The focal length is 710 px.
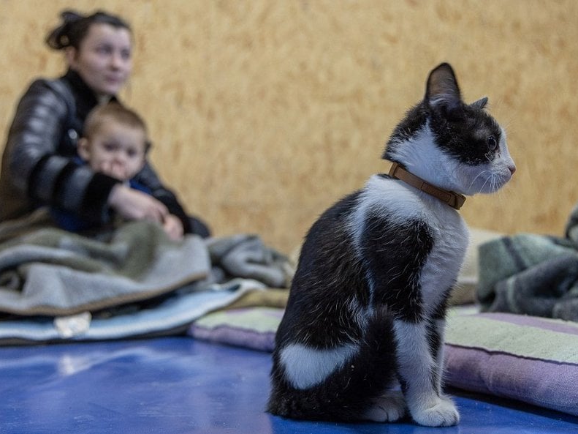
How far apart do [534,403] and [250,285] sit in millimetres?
1078

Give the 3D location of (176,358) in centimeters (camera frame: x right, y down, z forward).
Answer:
(-23, 29, 143)

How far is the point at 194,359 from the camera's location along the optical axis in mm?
1411

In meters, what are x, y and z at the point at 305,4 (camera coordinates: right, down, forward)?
(0.06, -0.86, 2.86)

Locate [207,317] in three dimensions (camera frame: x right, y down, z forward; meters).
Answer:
(-0.20, 0.25, 1.77)

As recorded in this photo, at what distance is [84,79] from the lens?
7.38 ft

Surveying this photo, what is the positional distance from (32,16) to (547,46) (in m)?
2.10

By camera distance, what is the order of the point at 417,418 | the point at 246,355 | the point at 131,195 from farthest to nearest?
the point at 131,195 → the point at 246,355 → the point at 417,418

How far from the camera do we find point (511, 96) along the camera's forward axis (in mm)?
3013

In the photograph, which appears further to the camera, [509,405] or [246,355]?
[246,355]

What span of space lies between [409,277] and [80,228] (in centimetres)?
139

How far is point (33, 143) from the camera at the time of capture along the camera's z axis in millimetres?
2030

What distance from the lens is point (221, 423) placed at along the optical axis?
2.93 ft

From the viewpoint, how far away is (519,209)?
9.93 ft

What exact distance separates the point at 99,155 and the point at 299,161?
1004mm

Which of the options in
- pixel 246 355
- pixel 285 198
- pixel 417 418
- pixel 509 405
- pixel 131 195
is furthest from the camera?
pixel 285 198

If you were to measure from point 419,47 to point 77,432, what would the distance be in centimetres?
244

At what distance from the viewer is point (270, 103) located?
284 cm

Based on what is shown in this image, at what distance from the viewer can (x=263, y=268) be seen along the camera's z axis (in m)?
2.08

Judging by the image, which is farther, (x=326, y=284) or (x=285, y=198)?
(x=285, y=198)

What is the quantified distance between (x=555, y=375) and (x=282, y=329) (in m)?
0.37

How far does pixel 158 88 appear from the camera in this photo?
2727 millimetres
